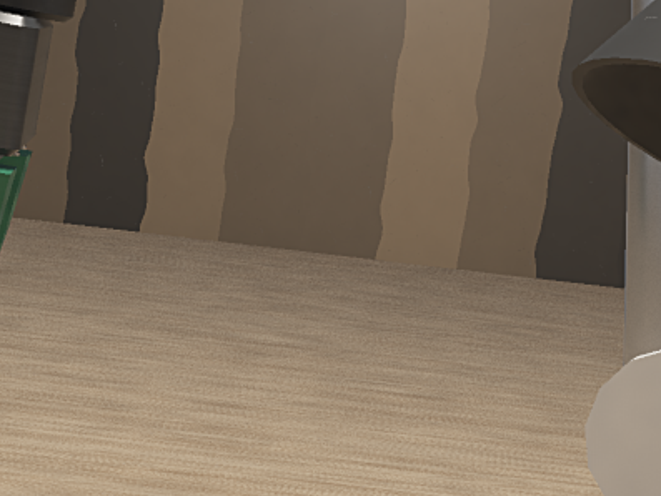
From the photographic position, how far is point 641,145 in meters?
0.454

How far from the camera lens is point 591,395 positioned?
1702mm

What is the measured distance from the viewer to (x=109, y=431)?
1.212 metres

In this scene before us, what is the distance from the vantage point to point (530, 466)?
4.142 feet
